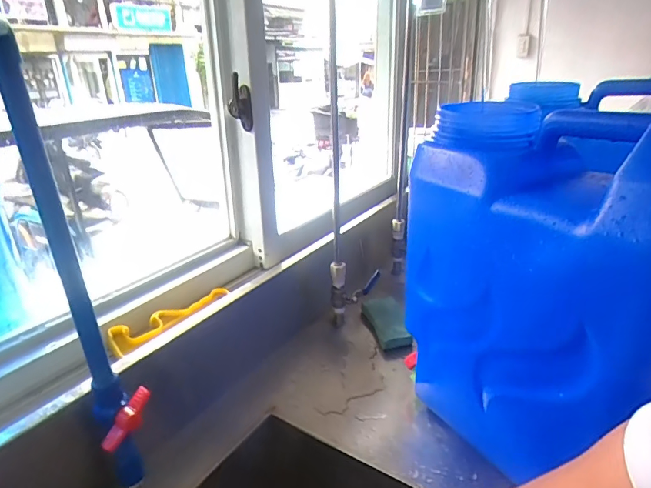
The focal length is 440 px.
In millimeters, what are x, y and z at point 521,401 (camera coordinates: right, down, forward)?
(203, 163, 466)

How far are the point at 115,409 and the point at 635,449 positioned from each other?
1.472 ft

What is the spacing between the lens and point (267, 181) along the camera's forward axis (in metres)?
0.786

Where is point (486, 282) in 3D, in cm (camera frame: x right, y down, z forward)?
(16.7, 4.0, 46.4)

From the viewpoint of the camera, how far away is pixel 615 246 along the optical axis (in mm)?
356

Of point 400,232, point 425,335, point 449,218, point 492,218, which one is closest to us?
point 492,218

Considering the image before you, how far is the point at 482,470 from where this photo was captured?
1.819ft

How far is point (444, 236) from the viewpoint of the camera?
1.682 feet

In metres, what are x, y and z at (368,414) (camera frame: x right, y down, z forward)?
(0.064, 0.251, 0.652)

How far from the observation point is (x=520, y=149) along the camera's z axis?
470 mm

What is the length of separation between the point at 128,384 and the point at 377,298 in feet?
1.785

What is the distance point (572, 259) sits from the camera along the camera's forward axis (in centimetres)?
38.3

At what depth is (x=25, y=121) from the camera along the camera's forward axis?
0.356 metres

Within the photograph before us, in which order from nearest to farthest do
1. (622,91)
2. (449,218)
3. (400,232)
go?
(449,218) < (622,91) < (400,232)

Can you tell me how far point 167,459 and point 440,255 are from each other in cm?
42.9

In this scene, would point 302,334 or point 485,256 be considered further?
point 302,334

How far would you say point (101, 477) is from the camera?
513 mm

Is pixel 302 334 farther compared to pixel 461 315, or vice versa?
pixel 302 334

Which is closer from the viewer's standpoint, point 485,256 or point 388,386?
point 485,256

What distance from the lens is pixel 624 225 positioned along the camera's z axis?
34.9cm

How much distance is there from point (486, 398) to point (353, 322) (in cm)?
40.7

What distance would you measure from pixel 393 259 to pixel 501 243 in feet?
2.054

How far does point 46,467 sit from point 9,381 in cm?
11.3
